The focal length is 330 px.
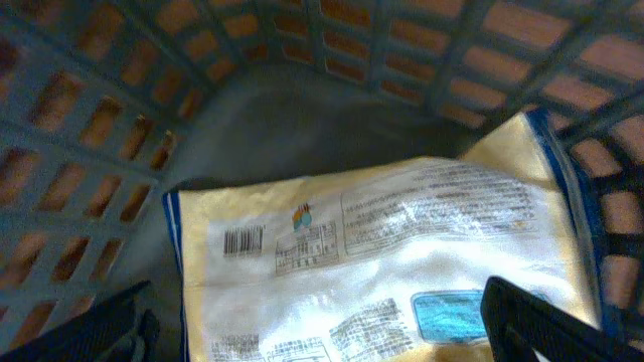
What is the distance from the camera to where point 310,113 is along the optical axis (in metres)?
0.220

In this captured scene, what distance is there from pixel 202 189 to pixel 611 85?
215 mm

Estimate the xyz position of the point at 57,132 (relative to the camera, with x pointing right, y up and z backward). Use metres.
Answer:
(-0.115, 0.022, -0.140)

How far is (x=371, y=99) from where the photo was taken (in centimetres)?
20.9

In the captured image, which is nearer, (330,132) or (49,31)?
(49,31)

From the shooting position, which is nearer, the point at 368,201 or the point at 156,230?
the point at 368,201

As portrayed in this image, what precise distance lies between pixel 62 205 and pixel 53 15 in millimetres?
84

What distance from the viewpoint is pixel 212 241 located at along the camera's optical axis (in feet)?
0.683

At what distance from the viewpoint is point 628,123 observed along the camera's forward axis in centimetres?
12.5

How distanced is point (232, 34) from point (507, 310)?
0.621 ft

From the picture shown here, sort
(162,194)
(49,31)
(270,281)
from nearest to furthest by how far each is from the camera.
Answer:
(49,31), (270,281), (162,194)

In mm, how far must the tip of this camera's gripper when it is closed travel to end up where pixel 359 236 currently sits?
80

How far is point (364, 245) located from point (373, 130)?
0.081m

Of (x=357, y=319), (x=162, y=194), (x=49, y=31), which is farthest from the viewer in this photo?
(x=162, y=194)

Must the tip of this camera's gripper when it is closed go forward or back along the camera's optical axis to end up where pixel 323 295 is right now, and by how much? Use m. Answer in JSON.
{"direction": "forward", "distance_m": 0.076}

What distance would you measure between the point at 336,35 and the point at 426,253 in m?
0.118

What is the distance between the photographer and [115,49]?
0.148 m

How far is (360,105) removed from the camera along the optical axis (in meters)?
0.214

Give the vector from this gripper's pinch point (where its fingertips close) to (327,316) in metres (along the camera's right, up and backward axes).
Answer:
(0.003, -0.036, -0.074)

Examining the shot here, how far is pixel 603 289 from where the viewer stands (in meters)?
0.144

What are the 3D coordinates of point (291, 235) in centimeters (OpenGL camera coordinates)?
(-1.9, -3.2, -19.4)

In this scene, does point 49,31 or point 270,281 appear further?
point 270,281

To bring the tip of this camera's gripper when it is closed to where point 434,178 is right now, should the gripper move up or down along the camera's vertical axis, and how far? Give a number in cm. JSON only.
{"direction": "up", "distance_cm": 3.5}

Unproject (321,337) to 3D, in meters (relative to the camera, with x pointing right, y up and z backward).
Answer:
(-0.001, -0.081, -0.169)

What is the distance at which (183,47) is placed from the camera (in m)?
0.178

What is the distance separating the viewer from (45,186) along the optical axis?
0.145 m

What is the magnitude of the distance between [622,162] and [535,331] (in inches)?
4.31
